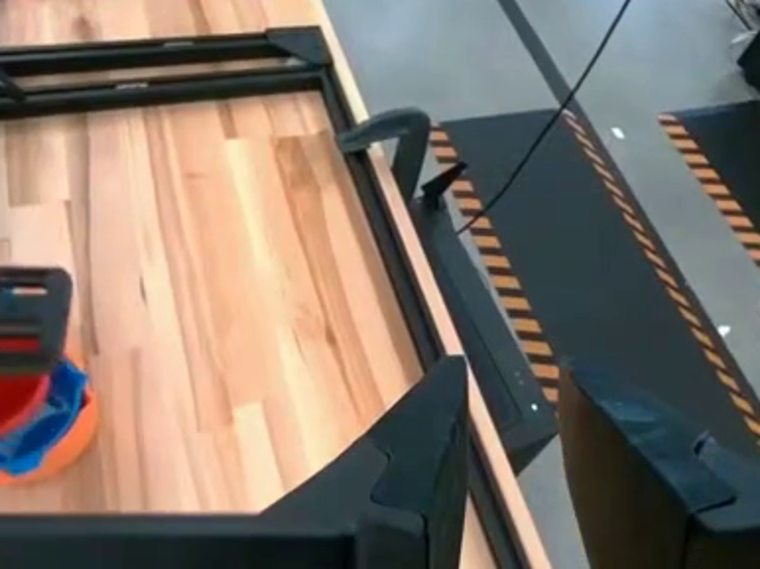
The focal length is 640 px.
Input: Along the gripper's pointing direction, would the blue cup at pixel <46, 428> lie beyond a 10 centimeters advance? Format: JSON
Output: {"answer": true}
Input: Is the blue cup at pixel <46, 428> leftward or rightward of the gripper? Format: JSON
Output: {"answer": "left"}
